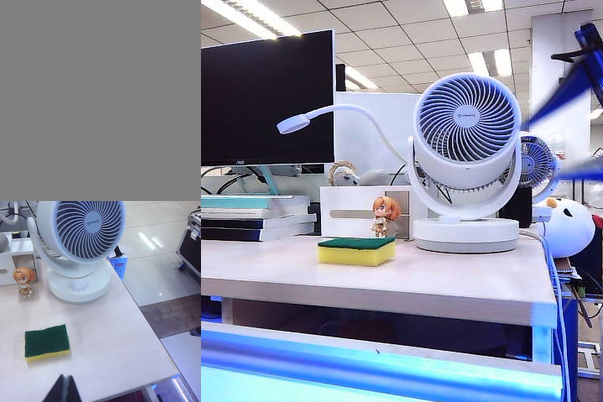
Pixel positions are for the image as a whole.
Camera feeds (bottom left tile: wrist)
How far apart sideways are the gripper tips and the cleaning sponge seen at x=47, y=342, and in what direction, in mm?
85 left
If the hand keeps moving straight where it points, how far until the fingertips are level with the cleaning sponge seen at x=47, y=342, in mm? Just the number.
300
